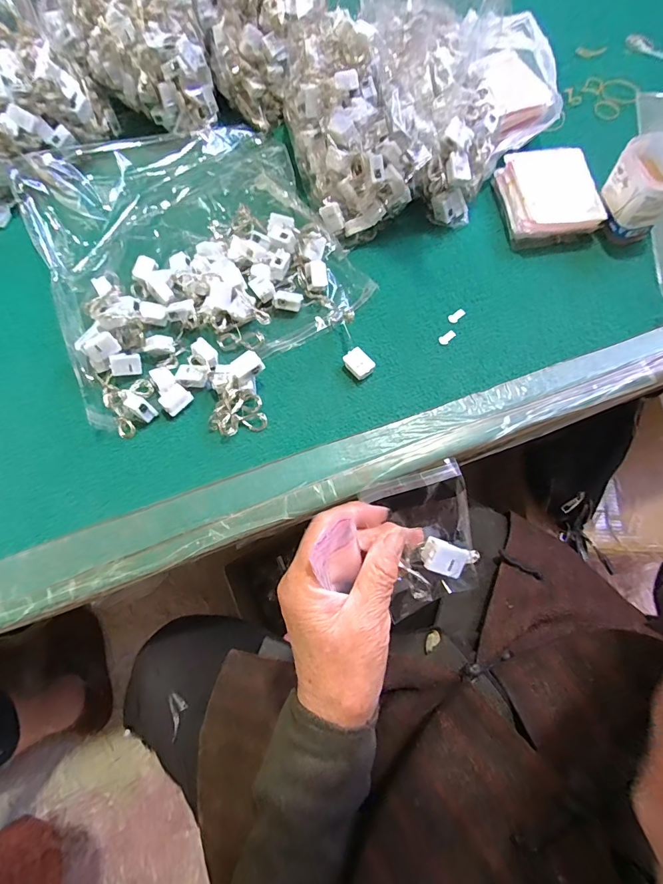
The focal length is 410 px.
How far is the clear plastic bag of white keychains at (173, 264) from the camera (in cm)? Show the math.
Edges: (49, 282), (375, 285)
Physical span ≈ 35.2 cm
Span in the image = √((375 - 49)² + (285 - 282)²) = 326 px
Depth = focal length × physical span / span in the image = 410 × 35.2 / 326 = 44.3 cm
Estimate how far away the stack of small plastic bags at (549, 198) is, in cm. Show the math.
Edges: (534, 150), (562, 241)
Physical span ≈ 10.1 cm
Span in the image = √((562 - 534)² + (241 - 150)²) = 95 px
Depth = focal length × physical span / span in the image = 410 × 10.1 / 95 = 43.6 cm
